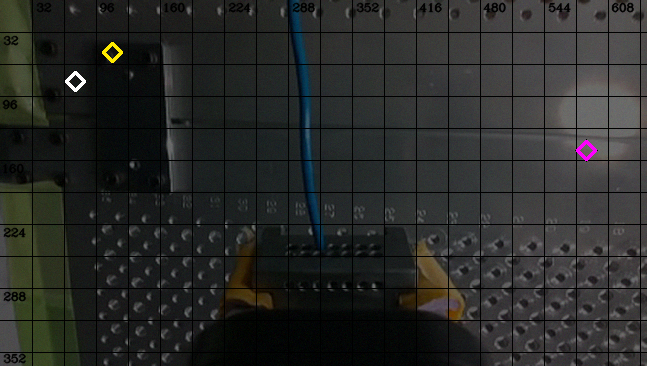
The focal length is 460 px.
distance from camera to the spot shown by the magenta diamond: 10.9 inches
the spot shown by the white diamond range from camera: 12.2 inches
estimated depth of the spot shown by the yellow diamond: 11.8 inches
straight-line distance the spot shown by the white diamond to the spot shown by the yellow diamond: 1.4 inches
